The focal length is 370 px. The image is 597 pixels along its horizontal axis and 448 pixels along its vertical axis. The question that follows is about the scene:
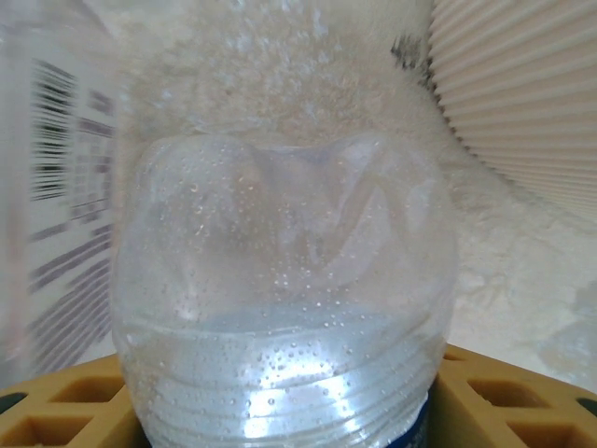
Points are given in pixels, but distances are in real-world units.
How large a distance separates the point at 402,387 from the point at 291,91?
0.346 feet

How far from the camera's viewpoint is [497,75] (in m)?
0.100

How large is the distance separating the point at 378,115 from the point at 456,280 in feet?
0.249

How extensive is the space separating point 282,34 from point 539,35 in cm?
8.1

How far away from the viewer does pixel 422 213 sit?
0.147 meters

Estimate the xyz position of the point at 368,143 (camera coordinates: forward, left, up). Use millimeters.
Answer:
(140, -28, 30)

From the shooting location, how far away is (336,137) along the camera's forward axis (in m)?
0.139

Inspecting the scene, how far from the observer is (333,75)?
135mm

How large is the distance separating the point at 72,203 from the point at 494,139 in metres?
0.127

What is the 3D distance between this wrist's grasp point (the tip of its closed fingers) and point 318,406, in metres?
0.037

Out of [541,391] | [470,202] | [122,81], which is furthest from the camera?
[470,202]

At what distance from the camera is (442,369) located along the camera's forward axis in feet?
0.240

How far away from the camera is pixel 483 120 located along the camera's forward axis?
119 millimetres

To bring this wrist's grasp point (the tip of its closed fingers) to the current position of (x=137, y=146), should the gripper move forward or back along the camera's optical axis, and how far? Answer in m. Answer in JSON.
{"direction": "forward", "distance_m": 0.034}

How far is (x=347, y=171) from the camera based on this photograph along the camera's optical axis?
0.449 ft

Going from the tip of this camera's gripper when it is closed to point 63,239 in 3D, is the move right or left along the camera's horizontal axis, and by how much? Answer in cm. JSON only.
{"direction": "left", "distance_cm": 5.6}

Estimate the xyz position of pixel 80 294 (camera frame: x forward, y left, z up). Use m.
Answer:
(0.095, 0.056, -0.019)

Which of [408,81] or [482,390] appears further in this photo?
[408,81]

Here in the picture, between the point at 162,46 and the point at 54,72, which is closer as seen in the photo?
the point at 54,72

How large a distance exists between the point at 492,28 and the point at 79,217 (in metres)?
0.117

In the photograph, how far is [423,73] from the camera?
0.459ft

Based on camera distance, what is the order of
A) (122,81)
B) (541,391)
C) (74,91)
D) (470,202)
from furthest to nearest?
(470,202), (122,81), (74,91), (541,391)

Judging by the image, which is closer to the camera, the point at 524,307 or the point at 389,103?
the point at 389,103

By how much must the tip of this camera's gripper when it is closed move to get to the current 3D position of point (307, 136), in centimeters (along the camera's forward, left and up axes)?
(4.3, -0.3, 6.6)

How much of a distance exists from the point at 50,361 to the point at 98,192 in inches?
1.76

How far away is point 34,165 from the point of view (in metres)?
0.074

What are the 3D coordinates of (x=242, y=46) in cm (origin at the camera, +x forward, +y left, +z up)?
(12.9, 1.9, 6.2)
